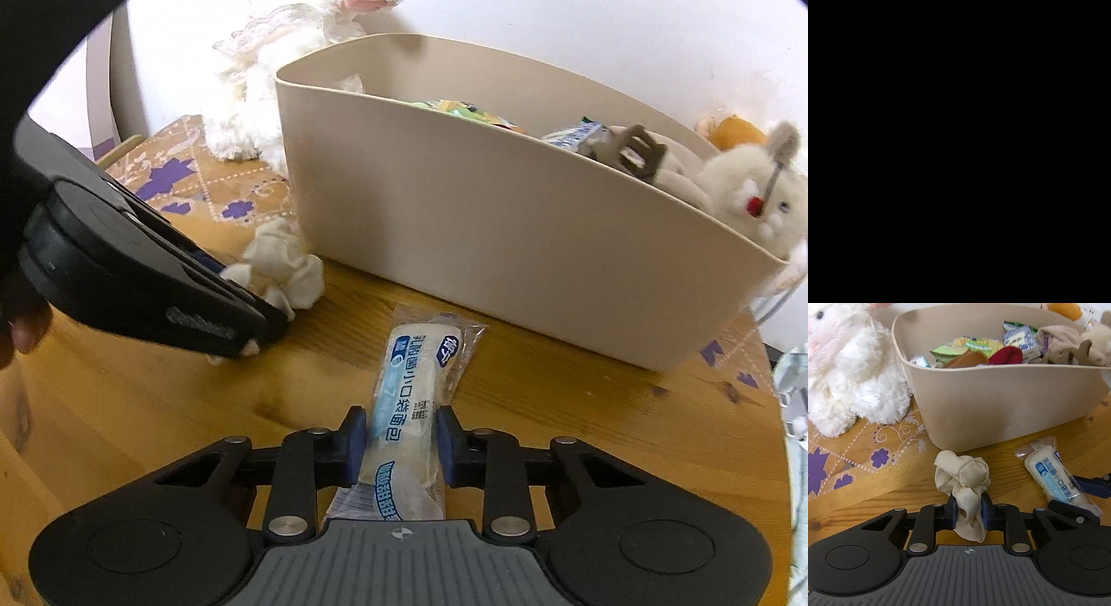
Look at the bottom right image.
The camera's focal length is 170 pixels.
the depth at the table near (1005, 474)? 18.8 cm
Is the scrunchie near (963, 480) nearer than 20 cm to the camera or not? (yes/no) Yes
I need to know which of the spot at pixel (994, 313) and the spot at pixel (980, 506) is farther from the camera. The spot at pixel (994, 313)
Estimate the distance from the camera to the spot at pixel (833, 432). 20.2 cm
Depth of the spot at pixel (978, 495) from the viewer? 12.5 cm
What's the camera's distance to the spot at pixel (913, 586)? 4.2 cm
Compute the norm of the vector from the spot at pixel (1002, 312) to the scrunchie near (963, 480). 28.7 cm
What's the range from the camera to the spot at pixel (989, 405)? 12.6 cm
